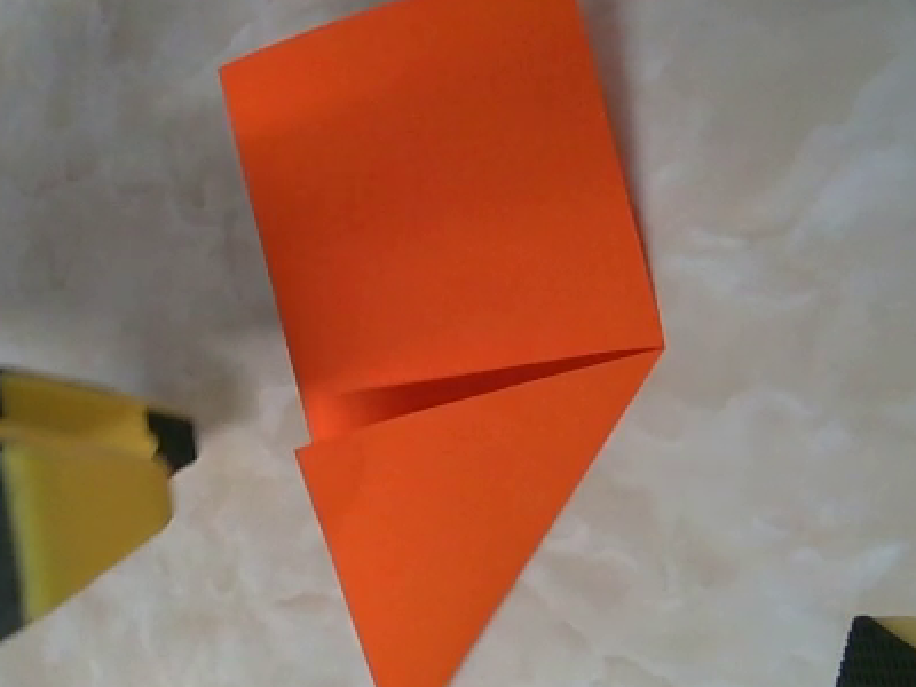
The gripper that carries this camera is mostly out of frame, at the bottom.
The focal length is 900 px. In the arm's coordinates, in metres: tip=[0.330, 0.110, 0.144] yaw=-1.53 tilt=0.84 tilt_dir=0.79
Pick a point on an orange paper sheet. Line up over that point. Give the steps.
Orange paper sheet: at (459, 269)
Spot straight below the gripper: (772, 542)
Error right in the picture ≈ -0.069 m
Error up in the picture ≈ 0.067 m
Picture right, in the arm's axes = (cos(yaw), sin(yaw)) = (cos(-1.53), sin(-1.53)) = (0.041, -0.999)
Picture up, in the arm's axes = (-sin(yaw), cos(yaw)) = (0.999, 0.041)
Move = error right × picture right + error up × picture up = -0.069 × (0.041, -0.999) + 0.067 × (0.999, 0.041) = (0.064, 0.072) m
Target = tip + move = (0.330, 0.110) + (0.064, 0.072) = (0.394, 0.182) m
Length of the move = √(0.064² + 0.072²) = 0.096 m
Lined up before the move (within 0.02 m)? 0.096 ≥ 0.02, so no
